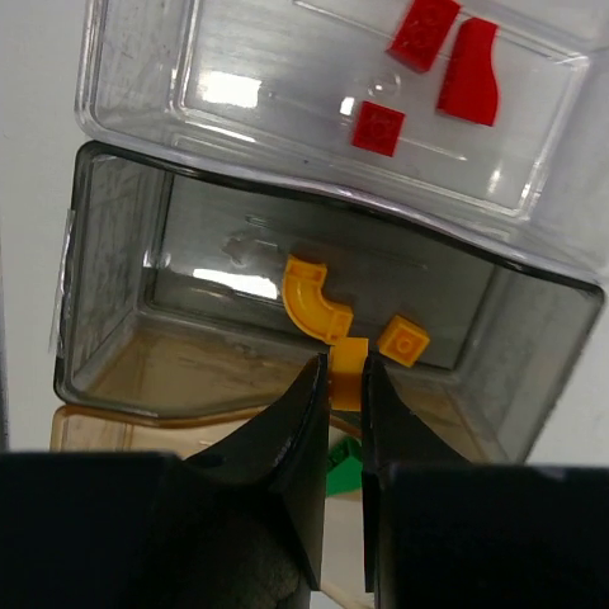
The side offset from the fingertips to the red lego at (378, 126) works out to 0.9 centimetres to the right.
The remaining forward travel before the fingers are even with the red lego at (378, 126) is 8.5 centimetres.
